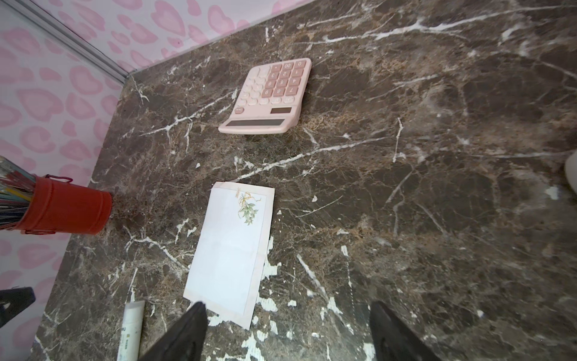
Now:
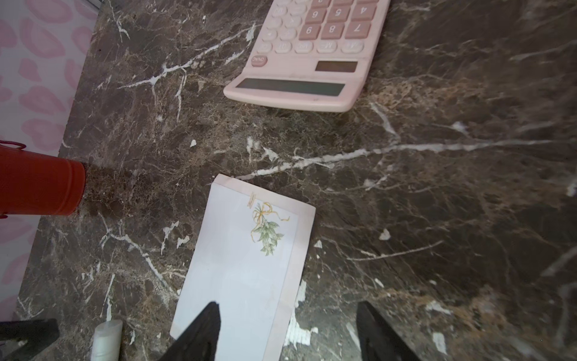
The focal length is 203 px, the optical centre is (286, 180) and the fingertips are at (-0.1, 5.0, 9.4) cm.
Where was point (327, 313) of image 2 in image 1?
[286, 252]
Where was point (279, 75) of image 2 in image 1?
[250, 117]
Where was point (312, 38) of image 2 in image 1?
[268, 96]
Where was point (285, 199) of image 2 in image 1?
[258, 188]
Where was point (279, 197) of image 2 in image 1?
[254, 187]
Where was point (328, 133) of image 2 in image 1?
[282, 147]
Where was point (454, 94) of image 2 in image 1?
[343, 119]
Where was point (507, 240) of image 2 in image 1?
[371, 189]
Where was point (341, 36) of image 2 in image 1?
[283, 94]
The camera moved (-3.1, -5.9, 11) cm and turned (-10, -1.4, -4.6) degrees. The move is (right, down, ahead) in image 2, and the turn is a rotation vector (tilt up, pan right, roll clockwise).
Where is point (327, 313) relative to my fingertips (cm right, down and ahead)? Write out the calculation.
In image 1: (286, 252)
Lens distortion: small
Corrected for the turn = (286, 252) rotated by (10, 1.4, 4.6) degrees = (287, 214)
Shift in y = 214 - 313 = -99 px
Pixels from centre = 214 - 180 = 34 px
Depth = (focal length · move down - pixels from centre · move ahead) / shift = (203 · (-5.9) - 34 · 11) / (-99) = (-1197.7 - 374) / (-99) = -1571.7 / (-99) = 15.9 cm
Right of the camera ≈ 3.2 cm
Down from the camera ≈ 9.8 cm
Offset = (right, down, depth) - fingertips = (3.2, 9.8, 15.9) - (-0.1, 5.0, 9.4) = (3.3, 4.8, 6.5) cm
Between the fingers? no
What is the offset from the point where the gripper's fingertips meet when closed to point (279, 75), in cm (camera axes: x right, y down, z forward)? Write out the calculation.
In image 1: (250, 117)
Lens distortion: small
Corrected for the turn = (250, 117) rotated by (10, 1.4, 4.6) degrees = (260, 73)
Shift in x = 260 - 279 = -19 px
Pixels from centre = 260 - 286 = -26 px
Depth = (focal length · move right - pixels from centre · move ahead) / shift = (203 · (-3.1) - (-26) · 11) / (-19) = (-629.3 - (-286)) / (-19) = -343.3 / (-19) = 18.1 cm
Right of the camera ≈ -0.7 cm
Down from the camera ≈ -8.8 cm
Offset = (right, down, depth) - fingertips = (-0.7, -8.8, 18.1) - (-0.1, 5.0, 9.4) = (-0.6, -13.8, 8.7) cm
Between the fingers? no
